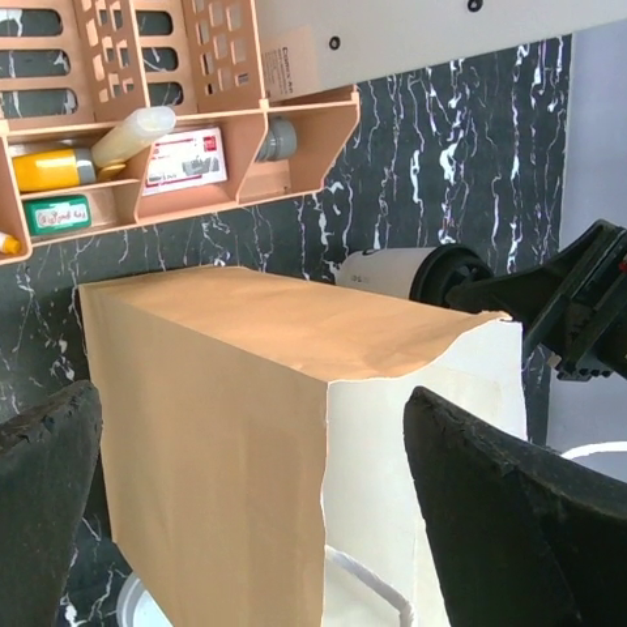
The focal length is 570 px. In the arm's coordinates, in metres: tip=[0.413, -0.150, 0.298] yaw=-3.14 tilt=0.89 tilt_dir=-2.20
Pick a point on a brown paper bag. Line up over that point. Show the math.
Brown paper bag: at (259, 369)
Going straight down, the gripper lands at: (6, 276)
Gap right in the picture ~ 0.040 m
Gap up in the picture ~ -0.014 m
Picture right, in the arm's axes = (cos(yaw), sin(yaw)) = (cos(-3.14), sin(-3.14)) = (-1.000, -0.002)
Picture up, in the arm's axes = (-sin(yaw), cos(yaw)) = (0.002, -1.000)
Move = gap right * picture right + gap up * picture up = 0.040 * (-1.000, -0.002) + (-0.014) * (0.002, -1.000) = (-0.040, 0.014) m
New position = tip + move = (0.413, -0.150) + (-0.040, 0.014) = (0.373, -0.136) m
Distance to move = sqrt((-0.040)**2 + 0.014**2) = 0.042 m
Lined up before the move (within 0.02 m)? 0.042 >= 0.02, so no
